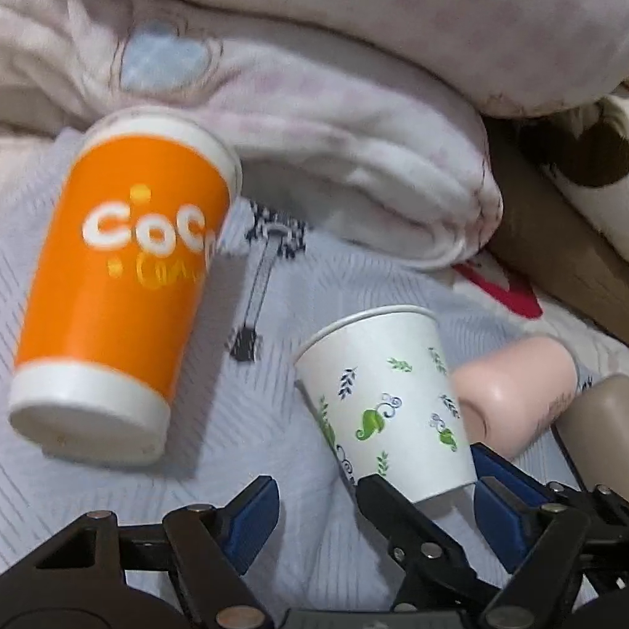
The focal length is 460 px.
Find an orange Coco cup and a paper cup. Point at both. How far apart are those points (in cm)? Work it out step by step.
Orange Coco cup: pixel (149, 193), depth ≈ 14.8 cm
Paper cup: pixel (374, 374), depth ≈ 18.9 cm
Gap across the image ≈ 10.8 cm
Depth gap = 18.9 - 14.8 = 4.1 cm
Total distance = √(gap across the image² + depth gap²) = √(10.8² + 4.1²) = 11.6 cm
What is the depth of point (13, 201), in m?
0.19
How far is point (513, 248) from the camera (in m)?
0.48
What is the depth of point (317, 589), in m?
0.18
